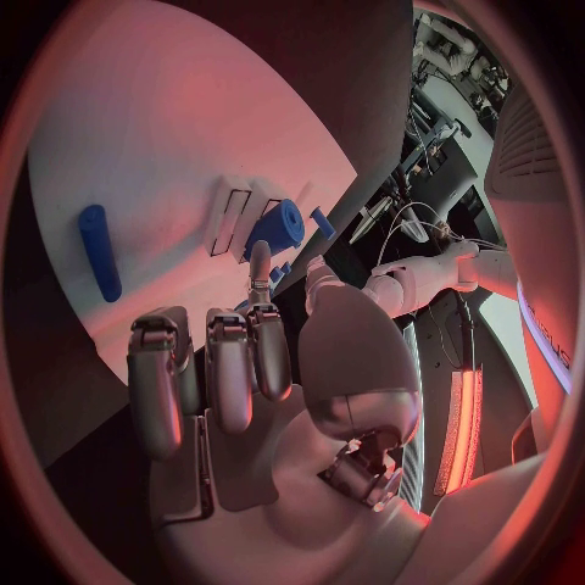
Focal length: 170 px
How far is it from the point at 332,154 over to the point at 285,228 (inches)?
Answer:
Around 4.7 in, point to point.
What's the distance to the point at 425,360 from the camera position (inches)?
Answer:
Roughly 78.0 in.
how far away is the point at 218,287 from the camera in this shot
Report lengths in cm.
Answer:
Maybe 21.0 cm.
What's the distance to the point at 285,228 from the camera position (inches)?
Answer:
The camera is 5.0 in from the point at 285,228.
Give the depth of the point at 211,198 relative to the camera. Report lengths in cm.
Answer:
It's roughly 10.4 cm from the lens.
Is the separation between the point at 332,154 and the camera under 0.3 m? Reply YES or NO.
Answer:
YES.
